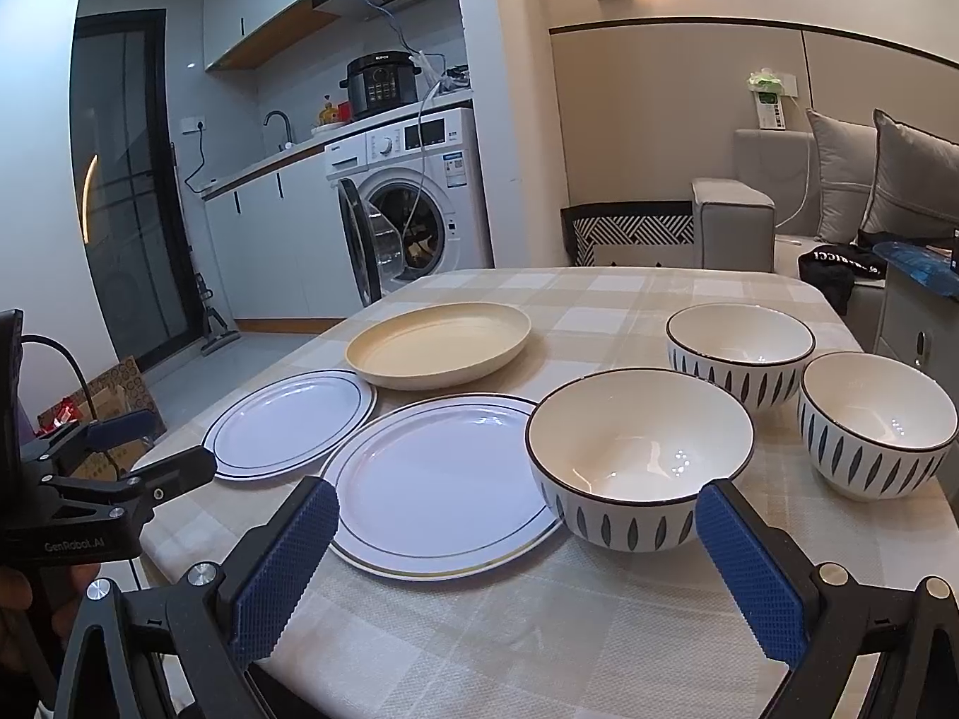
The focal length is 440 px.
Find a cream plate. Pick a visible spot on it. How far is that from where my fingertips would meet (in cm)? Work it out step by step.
Where the fingertips would meet: at (520, 481), depth: about 12.9 cm
Cream plate: at (455, 342), depth: about 48.0 cm
Ahead = object depth - fingertip depth = 48.0 - 12.9 = 35.1 cm
Right of the fingertips: about -6.9 cm
Down from the fingertips: about -5.8 cm
Distance = sqrt(ahead^2 + right^2 + down^2) = sqrt(35.1^2 + (-6.9)^2 + (-5.8)^2) = 36.2 cm
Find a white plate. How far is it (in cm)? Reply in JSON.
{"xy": [439, 495], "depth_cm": 26.6}
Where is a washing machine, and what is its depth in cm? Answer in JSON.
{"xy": [420, 179], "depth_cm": 129.2}
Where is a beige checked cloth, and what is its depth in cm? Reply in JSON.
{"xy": [581, 668], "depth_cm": 15.3}
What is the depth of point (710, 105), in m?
1.320
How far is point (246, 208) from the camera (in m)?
1.765
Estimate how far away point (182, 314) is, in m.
1.879
